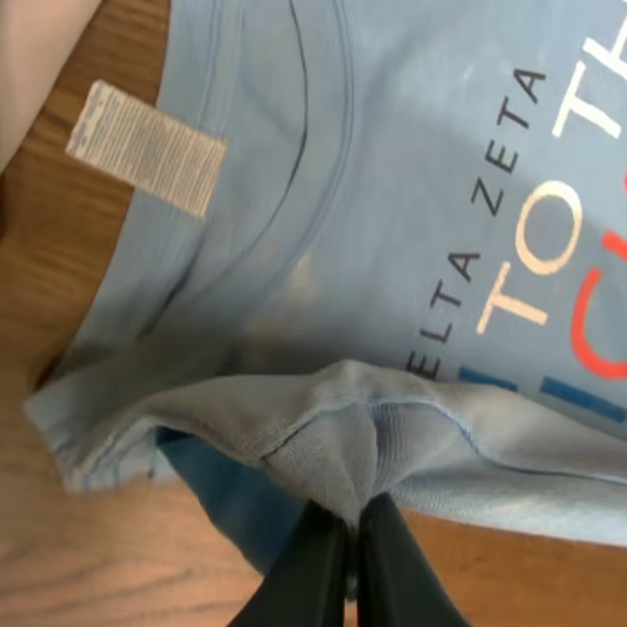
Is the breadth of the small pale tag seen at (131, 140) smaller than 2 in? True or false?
True

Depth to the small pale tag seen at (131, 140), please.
The distance from the camera to the small pale tag seen at (131, 140) is 7.6 in.

